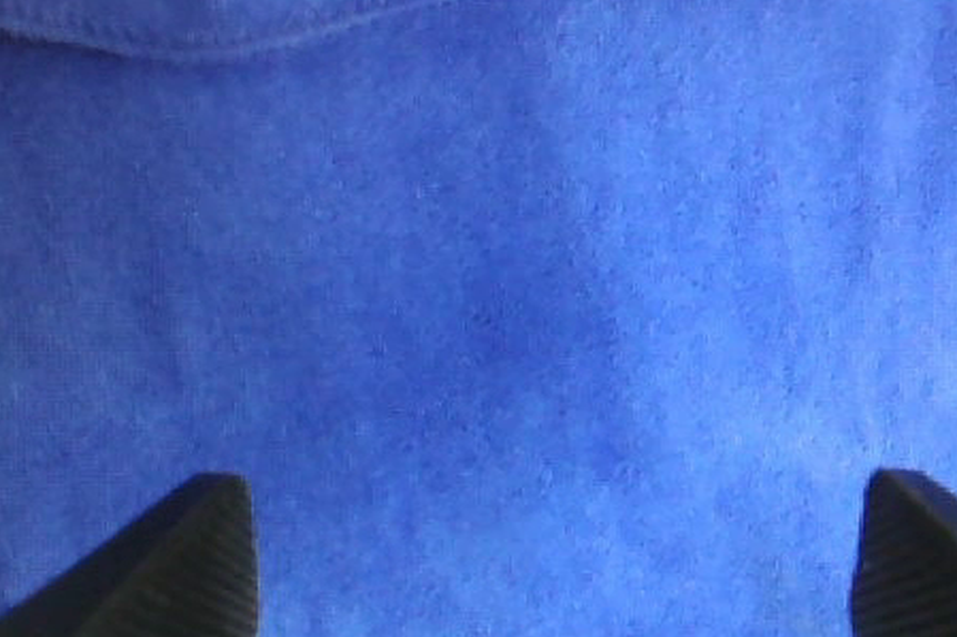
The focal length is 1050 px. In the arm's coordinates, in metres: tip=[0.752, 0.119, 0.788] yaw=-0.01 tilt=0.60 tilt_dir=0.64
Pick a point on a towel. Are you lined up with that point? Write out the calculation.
Towel: pixel (580, 297)
Going straight down, the gripper lands at: (370, 456)
Error right in the picture: about 0.041 m
Error up in the picture: about 0.026 m
Picture right, in the arm's axes = (cos(yaw), sin(yaw)) = (cos(-0.01), sin(-0.01)) = (1.000, -0.010)
Picture up, in the arm's axes = (-sin(yaw), cos(yaw)) = (0.010, 1.000)
Move = error right * picture right + error up * picture up = 0.041 * (1.000, -0.010) + 0.026 * (0.010, 1.000) = (0.041, 0.026) m
Goal = tip + move = (0.752, 0.119) + (0.041, 0.026) = (0.793, 0.145) m
Length of the move = sqrt(0.041^2 + 0.026^2) = 0.049 m
Lined up (within 0.02 m)? 0.049 >= 0.02, so no
